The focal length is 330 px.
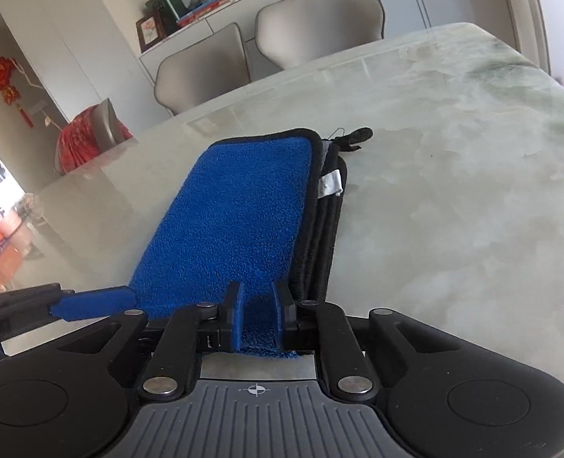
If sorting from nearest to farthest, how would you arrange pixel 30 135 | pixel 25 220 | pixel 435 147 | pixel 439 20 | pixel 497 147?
pixel 497 147
pixel 435 147
pixel 25 220
pixel 439 20
pixel 30 135

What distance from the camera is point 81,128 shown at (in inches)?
47.31

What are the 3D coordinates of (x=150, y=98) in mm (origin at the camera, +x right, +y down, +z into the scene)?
(-665, -662, 1489)

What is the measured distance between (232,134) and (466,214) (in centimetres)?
33.2

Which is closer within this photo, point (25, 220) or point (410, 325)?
point (410, 325)

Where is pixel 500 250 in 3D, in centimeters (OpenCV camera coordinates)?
(11.2, 1.2, 14.1)

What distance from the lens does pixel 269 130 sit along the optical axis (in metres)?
0.380

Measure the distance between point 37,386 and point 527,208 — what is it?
0.717ft

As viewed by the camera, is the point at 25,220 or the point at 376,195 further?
the point at 25,220

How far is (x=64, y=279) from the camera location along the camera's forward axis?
1.092ft

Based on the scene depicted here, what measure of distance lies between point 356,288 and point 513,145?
6.09 inches

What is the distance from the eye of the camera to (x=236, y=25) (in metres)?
1.023

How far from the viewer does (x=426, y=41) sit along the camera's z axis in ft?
1.351

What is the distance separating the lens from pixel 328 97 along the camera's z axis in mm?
381

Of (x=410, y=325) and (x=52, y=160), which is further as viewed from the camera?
(x=52, y=160)

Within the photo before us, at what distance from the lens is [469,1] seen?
867 millimetres

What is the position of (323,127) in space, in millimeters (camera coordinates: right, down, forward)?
(44, -104, 324)

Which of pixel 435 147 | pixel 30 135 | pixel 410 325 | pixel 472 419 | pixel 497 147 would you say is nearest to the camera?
pixel 472 419

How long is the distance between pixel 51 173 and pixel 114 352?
351.7 cm

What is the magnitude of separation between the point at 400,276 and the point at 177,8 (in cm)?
174.3

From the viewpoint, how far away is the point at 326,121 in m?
0.334

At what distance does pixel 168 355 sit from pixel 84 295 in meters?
0.155

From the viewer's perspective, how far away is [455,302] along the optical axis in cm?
13.6
